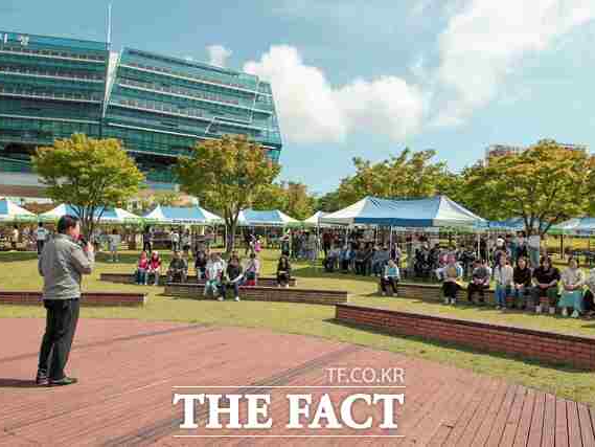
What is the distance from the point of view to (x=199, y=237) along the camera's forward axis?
1215 inches

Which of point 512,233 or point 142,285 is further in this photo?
point 512,233

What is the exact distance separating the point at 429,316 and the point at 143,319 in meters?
4.90

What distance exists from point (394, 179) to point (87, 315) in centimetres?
2676

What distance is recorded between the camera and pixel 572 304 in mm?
9548

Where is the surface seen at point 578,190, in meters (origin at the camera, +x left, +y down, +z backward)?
(-14.81, -1.76, -25.55)

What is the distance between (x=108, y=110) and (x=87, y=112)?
13.1 ft

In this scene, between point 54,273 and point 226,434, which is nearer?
point 226,434

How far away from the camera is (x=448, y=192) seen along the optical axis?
1581 inches

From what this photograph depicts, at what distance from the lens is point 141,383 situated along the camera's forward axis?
16.0ft

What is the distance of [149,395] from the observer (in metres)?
4.53

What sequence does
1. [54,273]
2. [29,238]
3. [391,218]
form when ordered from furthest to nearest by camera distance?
[29,238] → [391,218] → [54,273]

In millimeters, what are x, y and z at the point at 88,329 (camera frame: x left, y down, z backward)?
(3336, 1684, -7587)

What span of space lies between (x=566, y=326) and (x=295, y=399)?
20.6ft

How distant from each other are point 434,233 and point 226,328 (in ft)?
105

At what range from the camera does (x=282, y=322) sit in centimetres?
839

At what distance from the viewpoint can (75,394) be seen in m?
4.49

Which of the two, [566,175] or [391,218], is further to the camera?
[566,175]

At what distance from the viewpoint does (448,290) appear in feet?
37.2

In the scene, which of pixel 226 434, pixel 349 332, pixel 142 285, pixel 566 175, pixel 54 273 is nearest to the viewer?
pixel 226 434

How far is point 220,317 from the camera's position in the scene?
8.87 meters

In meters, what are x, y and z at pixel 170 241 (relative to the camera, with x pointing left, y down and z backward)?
(8.60, 1.21, -32.41)

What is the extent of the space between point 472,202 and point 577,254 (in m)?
6.57
